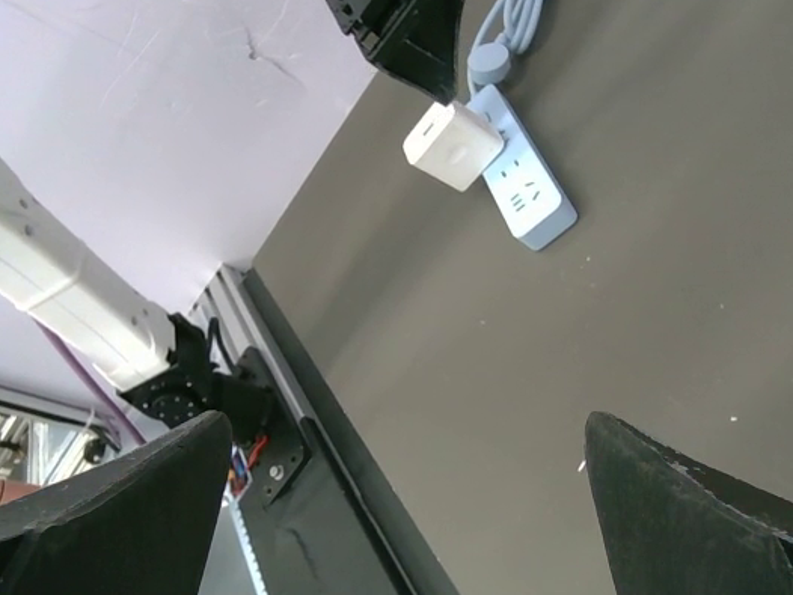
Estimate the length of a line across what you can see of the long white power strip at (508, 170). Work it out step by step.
Real size ~ 4.4 cm
Endpoints: (487, 184), (537, 152)
Size in the image = sqrt((537 - 487)**2 + (184 - 152)**2) = 59 px
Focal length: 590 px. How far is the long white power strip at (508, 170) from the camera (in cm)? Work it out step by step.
Distance from the camera = focal length * real size / size in the image = 590 * 4.4 / 59 = 44.0 cm
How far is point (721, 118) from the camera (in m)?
0.376
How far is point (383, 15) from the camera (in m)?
0.349
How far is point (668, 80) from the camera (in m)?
0.415
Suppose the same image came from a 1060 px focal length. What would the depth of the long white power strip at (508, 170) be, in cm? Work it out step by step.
Distance from the camera = focal length * real size / size in the image = 1060 * 4.4 / 59 = 79.1 cm
